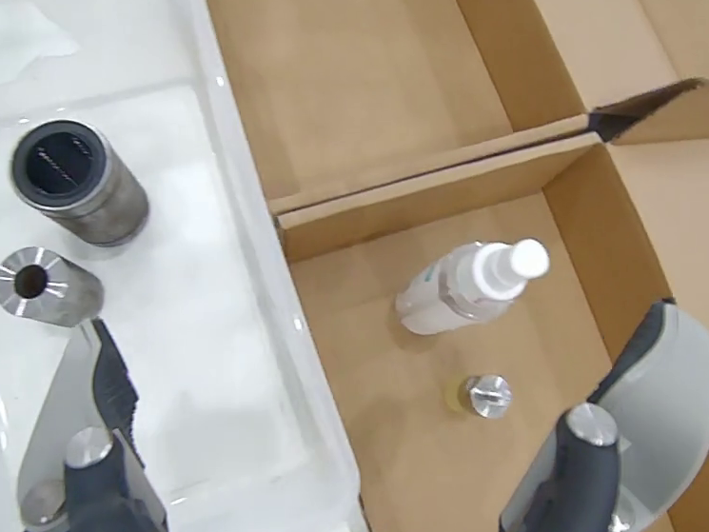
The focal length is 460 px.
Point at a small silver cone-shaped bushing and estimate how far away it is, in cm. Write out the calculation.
Position in the image: (39, 285)
Endpoints: (41, 320), (56, 254)
Size in the image = √((56 − 41)² + (320 − 254)²) = 68 px
Physical size ≈ 3.7 cm
Depth = focal length × physical size ÷ size in the image = 460 × 3.7 ÷ 68 = 25.0 cm
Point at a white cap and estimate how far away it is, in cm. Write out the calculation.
Position in the image: (525, 261)
Endpoints: (486, 283), (541, 243)
Size in the image = √((541 − 486)² + (283 − 243)²) = 68 px
Physical size ≈ 2.8 cm
Depth = focal length × physical size ÷ size in the image = 460 × 2.8 ÷ 68 = 18.9 cm
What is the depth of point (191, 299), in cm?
29.0
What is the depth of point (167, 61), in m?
0.297
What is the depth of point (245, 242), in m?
0.299
